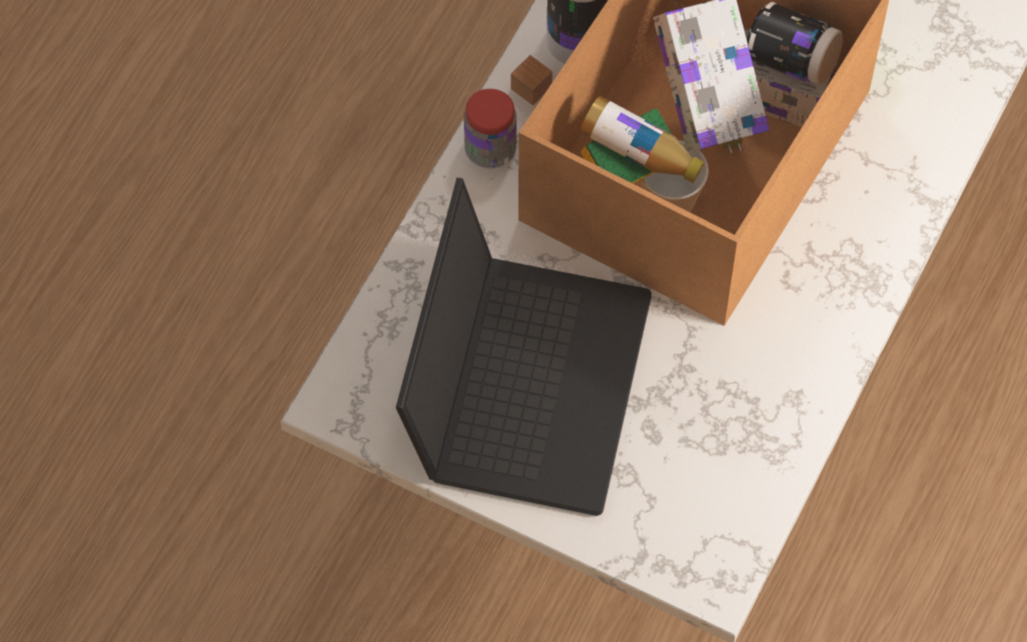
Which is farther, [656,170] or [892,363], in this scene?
[892,363]

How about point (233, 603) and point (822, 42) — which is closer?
point (822, 42)

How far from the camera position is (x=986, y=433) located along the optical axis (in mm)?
4173

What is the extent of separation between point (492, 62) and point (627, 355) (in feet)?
3.460

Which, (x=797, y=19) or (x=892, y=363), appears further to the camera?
(x=892, y=363)

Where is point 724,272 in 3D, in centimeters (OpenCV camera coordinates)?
(25.6, -5.9, 344.0)

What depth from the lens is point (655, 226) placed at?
3.439 meters

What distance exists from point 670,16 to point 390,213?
93.7 cm

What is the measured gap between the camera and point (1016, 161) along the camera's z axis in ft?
14.379

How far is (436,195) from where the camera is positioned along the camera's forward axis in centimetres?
364.1

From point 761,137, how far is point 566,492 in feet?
1.860

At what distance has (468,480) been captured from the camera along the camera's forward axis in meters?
3.447

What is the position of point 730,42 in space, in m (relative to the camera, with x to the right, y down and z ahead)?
(0.270, -0.346, 3.528)

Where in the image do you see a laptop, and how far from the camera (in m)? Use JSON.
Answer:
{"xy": [519, 372], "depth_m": 3.512}

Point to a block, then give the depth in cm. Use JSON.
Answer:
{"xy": [531, 79], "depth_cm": 367.5}

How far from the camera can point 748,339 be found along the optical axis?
3548 mm

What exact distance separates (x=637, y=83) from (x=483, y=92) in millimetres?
234

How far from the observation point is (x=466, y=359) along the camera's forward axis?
352.1 cm

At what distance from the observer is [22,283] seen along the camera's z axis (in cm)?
428.3
